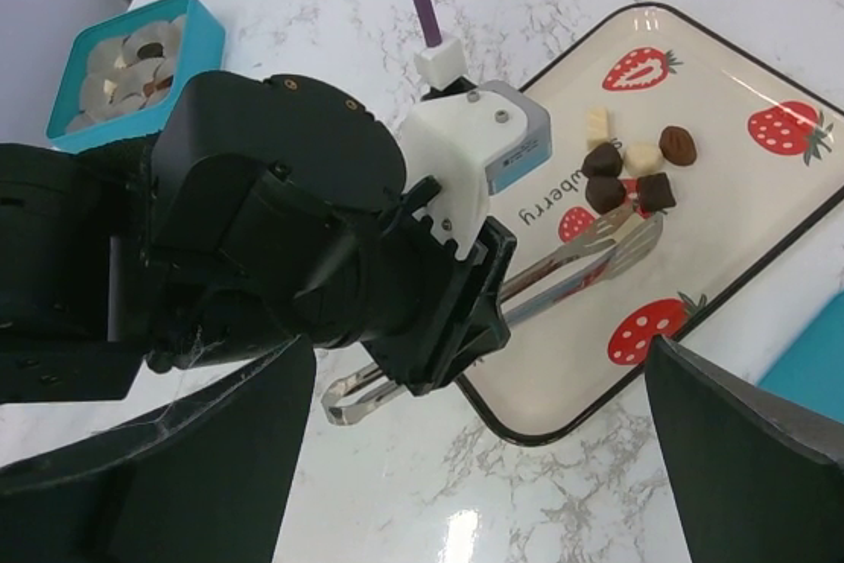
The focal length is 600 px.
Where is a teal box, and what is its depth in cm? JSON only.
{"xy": [204, 37], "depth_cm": 70.4}
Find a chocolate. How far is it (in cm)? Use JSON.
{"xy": [602, 192], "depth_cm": 47.9}
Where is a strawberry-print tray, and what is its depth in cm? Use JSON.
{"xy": [782, 154], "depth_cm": 45.7}
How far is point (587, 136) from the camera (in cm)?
50.4
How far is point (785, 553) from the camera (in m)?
0.08
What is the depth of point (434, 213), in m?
0.28
